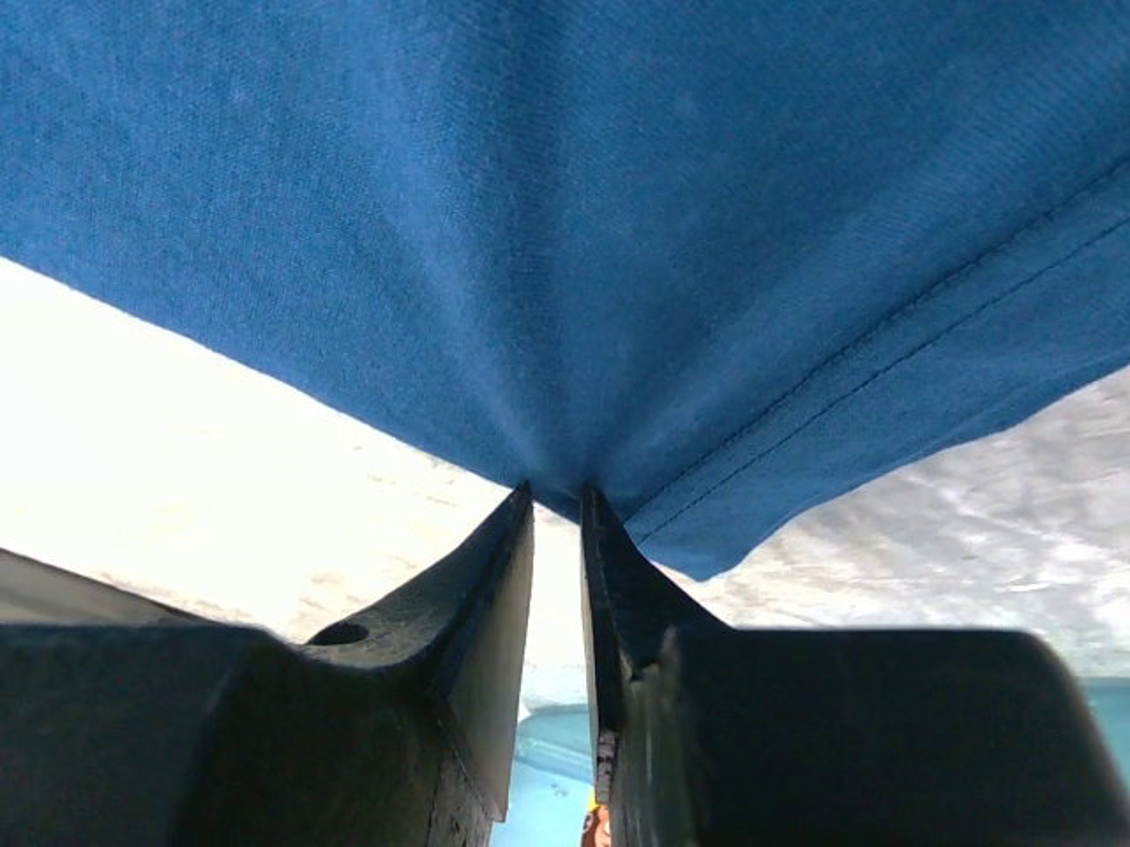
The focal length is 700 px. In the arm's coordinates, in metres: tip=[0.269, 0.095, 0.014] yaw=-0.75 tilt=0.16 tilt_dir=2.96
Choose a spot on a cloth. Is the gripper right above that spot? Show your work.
Cloth: pixel (583, 247)
Going straight down, the gripper lands at: (555, 498)
Gap right in the image: about 0.006 m
Gap up in the image: about 0.067 m
Image right, in the arm's axes = (cos(yaw), sin(yaw)) = (cos(-0.75), sin(-0.75)) = (0.732, -0.682)
Image up, in the arm's axes = (-sin(yaw), cos(yaw)) = (0.682, 0.732)
Move = gap right * image right + gap up * image up = 0.006 * (0.732, -0.682) + 0.067 * (0.682, 0.732) = (0.050, 0.045) m
Goal = tip + move = (0.269, 0.095) + (0.050, 0.045) = (0.319, 0.140) m
Length of the move = sqrt(0.050^2 + 0.045^2) = 0.067 m
Lined up (within 0.02 m)? 0.067 >= 0.02, so no
